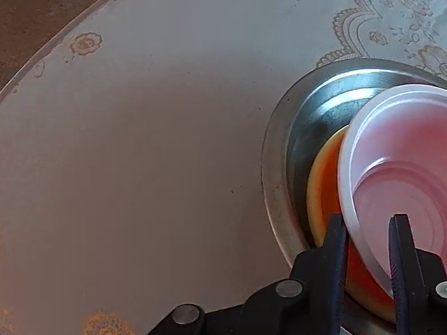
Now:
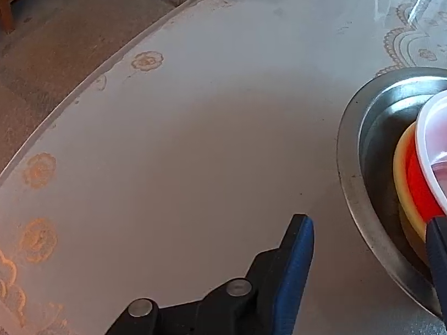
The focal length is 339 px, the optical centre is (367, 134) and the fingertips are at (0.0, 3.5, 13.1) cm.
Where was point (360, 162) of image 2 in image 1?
[286, 168]
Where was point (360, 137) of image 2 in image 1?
[289, 138]
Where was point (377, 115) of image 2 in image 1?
[311, 112]
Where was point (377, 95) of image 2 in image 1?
[313, 90]
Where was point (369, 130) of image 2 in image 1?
[298, 128]
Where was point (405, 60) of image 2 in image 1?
[353, 43]
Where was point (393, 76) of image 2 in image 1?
[334, 68]
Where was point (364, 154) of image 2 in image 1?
[290, 155]
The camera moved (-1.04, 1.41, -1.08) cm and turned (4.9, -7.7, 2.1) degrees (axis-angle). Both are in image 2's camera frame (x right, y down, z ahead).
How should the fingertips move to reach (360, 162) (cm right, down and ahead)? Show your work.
In image 1: (286, 168)
Lens distortion: small
Without the rotation = (286, 168) rotated by (-4.9, 7.7, -2.1) degrees = (334, 199)
Disparity in y = 199 - 162 = 37 px
Pixels from centre = 199 - 134 = 65 px
Depth = (focal length × move down - pixels from centre × move ahead) / disparity = (339 × 1.41 - 65 × (-1.08)) / 37 = (477.99 - (-70.2)) / 37 = 548.19 / 37 = 14.8 cm
Right of the camera = (x - centre x) × depth / focal length = (360 - 367) × 14.8 / 339 = -0.3 cm
Down from the camera = (y - centre y) × depth / focal length = (162 - 134) × 14.8 / 339 = 1.2 cm
From the fingertips = (right, down, depth) - fingertips = (-0.3, 1.2, 14.8) - (0.0, 3.5, 13.1) = (-0.3, -2.3, 1.7) cm
Between the fingers? no
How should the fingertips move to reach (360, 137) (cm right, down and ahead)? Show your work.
In image 1: (289, 138)
Lens distortion: small
Without the rotation = (289, 138) rotated by (-4.9, 7.7, -2.1) degrees = (336, 169)
Disparity in y = 169 - 137 = 32 px
Pixels from centre = 169 - 134 = 35 px
Depth = (focal length × move down - pixels from centre × move ahead) / disparity = (339 × 1.41 - 35 × (-1.08)) / 32 = (477.99 - (-37.8)) / 32 = 515.79 / 32 = 16.1 cm
Right of the camera = (x - centre x) × depth / focal length = (360 - 367) × 16.1 / 339 = -0.3 cm
Down from the camera = (y - centre y) × depth / focal length = (137 - 134) × 16.1 / 339 = 0.1 cm
From the fingertips = (right, down, depth) - fingertips = (-0.3, 0.1, 16.1) - (0.0, 3.5, 13.1) = (-0.3, -3.4, 3.0) cm
Between the fingers? no
